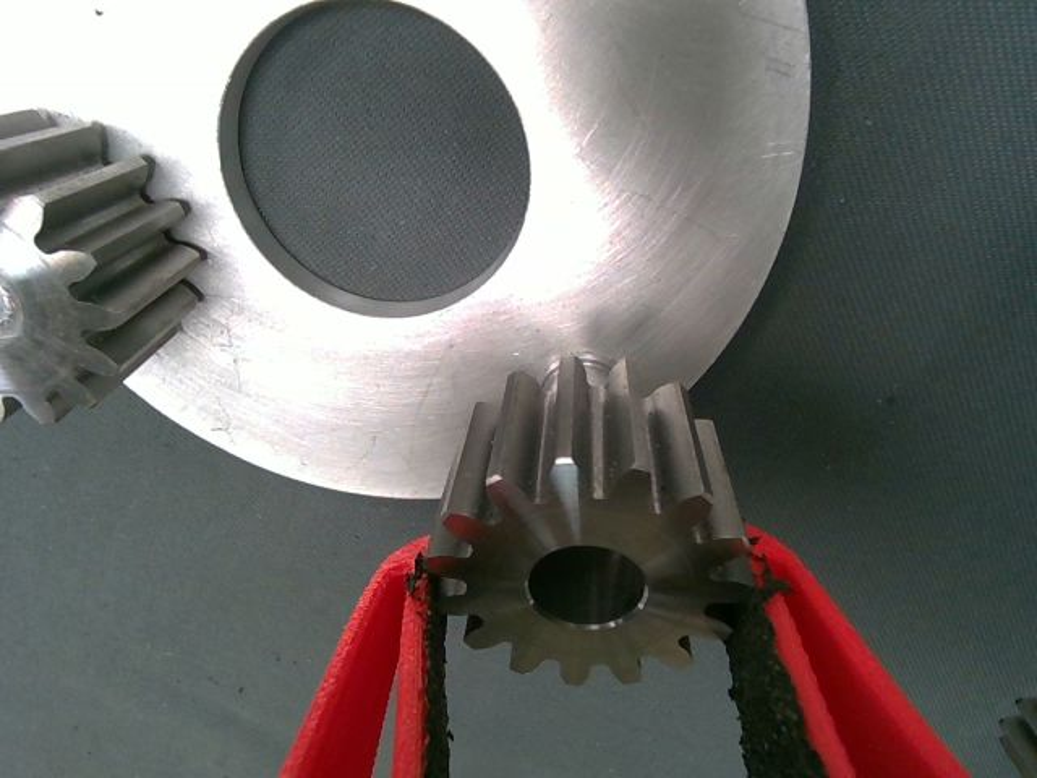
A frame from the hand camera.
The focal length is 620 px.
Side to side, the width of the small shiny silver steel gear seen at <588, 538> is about 0.04 metres.
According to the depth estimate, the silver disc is 0.09 metres from the camera.
